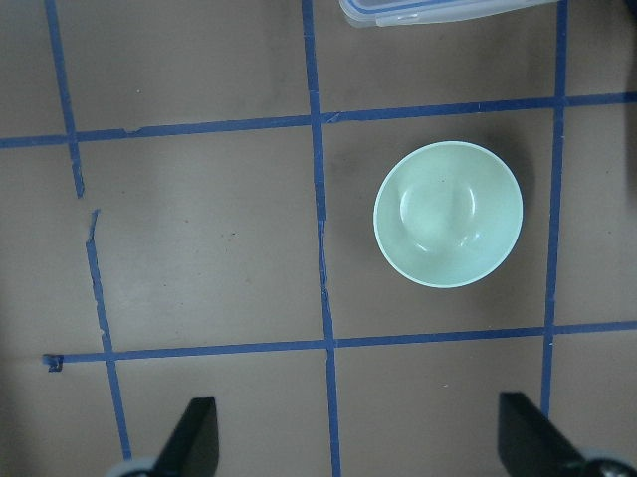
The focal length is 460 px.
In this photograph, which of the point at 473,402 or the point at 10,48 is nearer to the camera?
the point at 10,48

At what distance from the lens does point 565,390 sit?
0.517m

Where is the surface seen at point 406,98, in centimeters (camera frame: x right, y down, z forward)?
(8.4, -13.6, 45.1)

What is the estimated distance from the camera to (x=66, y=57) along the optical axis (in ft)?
1.465

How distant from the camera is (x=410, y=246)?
46.8 centimetres

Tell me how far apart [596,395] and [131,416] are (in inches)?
20.81

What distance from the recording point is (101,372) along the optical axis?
0.520 m

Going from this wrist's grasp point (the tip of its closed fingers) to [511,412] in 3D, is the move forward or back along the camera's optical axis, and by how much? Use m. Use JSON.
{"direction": "back", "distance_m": 0.025}

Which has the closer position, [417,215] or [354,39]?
[354,39]

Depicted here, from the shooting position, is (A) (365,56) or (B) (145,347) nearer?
(A) (365,56)

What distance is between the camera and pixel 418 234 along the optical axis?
1.559 feet

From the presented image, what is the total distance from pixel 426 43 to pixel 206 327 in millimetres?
368

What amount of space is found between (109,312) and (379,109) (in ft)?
1.173

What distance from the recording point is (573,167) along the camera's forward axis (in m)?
0.463

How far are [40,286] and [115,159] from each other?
0.166 meters

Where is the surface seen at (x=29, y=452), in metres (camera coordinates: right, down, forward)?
(-0.346, 0.255, 0.546)

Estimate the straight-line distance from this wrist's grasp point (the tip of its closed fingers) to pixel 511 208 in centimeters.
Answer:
32.4

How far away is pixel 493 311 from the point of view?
49.8cm

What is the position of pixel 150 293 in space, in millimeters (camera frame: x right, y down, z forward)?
(-183, 59, 498)

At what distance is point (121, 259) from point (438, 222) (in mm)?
333

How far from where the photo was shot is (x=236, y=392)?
0.523m

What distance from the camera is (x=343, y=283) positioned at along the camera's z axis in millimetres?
494

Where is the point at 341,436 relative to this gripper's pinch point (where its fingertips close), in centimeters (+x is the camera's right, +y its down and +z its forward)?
(1.3, 17.1, 37.4)

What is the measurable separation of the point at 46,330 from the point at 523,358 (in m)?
0.526

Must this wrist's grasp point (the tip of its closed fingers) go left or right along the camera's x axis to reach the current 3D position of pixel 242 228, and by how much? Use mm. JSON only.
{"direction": "left", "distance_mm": 93}

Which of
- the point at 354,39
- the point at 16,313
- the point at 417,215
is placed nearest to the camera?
the point at 354,39

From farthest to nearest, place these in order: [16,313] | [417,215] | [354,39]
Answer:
[16,313]
[417,215]
[354,39]
